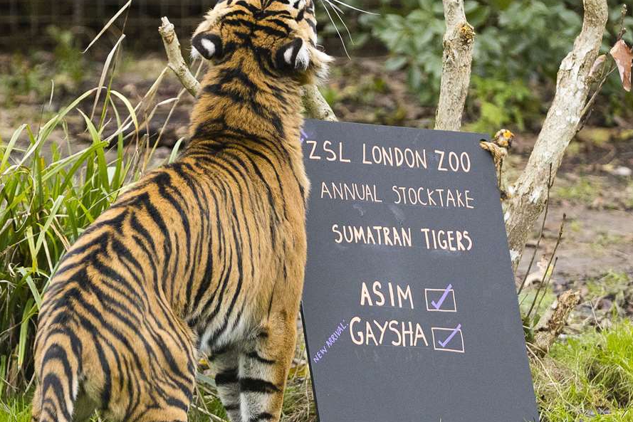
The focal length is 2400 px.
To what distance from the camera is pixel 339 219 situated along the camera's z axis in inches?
365

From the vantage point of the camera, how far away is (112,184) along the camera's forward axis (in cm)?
1007

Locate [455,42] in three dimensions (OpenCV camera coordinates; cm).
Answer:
(58, -70, 999)

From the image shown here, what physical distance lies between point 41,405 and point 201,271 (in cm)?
104

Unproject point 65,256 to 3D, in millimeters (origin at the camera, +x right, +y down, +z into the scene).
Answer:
(-780, 142, 7478)

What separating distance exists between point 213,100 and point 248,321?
2.78 feet

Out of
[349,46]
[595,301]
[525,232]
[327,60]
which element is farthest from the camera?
[349,46]

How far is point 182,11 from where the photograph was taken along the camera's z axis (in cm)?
2309

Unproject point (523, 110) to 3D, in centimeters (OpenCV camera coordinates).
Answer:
(170, -82, 1971)

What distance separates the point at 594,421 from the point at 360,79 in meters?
12.6

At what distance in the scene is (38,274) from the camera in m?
9.43

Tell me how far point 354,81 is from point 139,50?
253 cm

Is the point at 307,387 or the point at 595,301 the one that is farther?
the point at 595,301

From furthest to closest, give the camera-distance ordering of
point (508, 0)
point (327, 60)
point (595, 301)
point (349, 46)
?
point (349, 46)
point (508, 0)
point (595, 301)
point (327, 60)

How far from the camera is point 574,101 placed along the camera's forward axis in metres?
10.2

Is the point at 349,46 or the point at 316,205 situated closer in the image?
the point at 316,205

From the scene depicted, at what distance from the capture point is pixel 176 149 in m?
9.57

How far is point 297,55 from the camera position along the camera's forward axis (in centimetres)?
822

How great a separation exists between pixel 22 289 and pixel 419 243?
1.61 metres

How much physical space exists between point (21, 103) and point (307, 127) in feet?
35.1

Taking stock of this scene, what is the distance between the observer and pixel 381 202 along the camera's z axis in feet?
31.1

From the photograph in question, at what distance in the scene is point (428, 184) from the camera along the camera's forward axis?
9.69m
